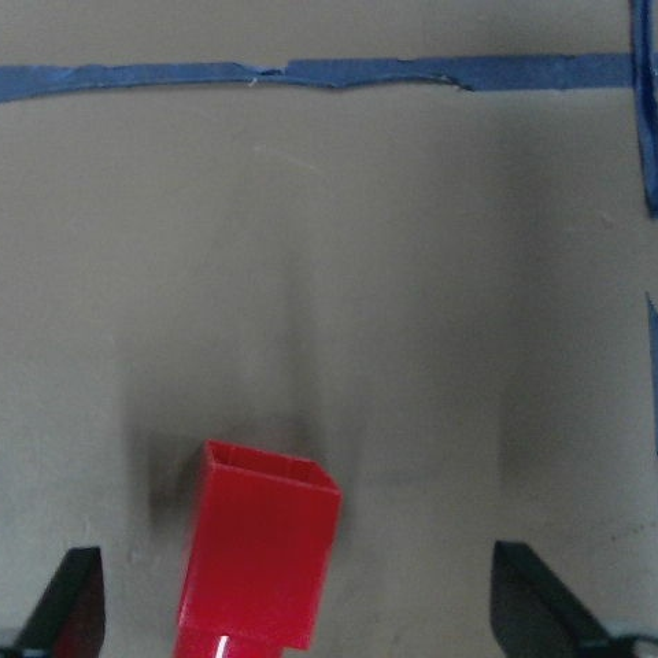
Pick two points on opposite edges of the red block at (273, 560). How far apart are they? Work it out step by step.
Physical size ≈ 3.1 cm
Endpoints: (192, 548), (326, 569)
Apparent size = √((326 - 192)² + (569 - 548)²) = 136 px
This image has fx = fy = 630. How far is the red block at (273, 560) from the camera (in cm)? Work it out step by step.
Distance = focal length × physical size / apparent size = 630 × 3.1 / 136 = 14.4 cm
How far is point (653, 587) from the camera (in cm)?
18.7
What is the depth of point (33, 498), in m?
0.17
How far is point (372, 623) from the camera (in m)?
0.18
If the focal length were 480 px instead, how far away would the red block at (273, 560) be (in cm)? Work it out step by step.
Distance = focal length × physical size / apparent size = 480 × 3.1 / 136 = 10.9 cm
